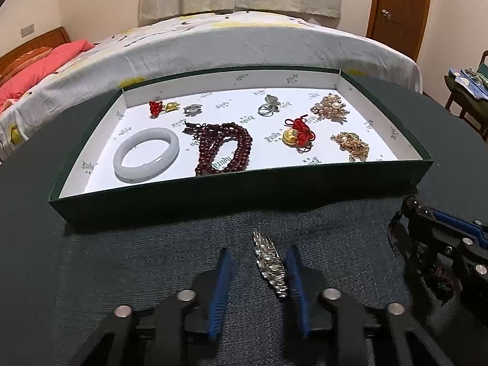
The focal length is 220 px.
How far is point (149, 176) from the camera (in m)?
0.167
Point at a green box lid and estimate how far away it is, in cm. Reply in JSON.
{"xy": [242, 190], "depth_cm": 13.4}
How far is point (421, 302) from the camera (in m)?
0.106
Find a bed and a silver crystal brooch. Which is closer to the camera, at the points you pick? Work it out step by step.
Bed: at (221, 45), depth: about 39.4 cm
Silver crystal brooch: at (270, 267), depth: about 12.2 cm
Compare the depths: 12.2 < 39.4
Closer to the camera: silver crystal brooch
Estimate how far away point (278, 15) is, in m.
1.053
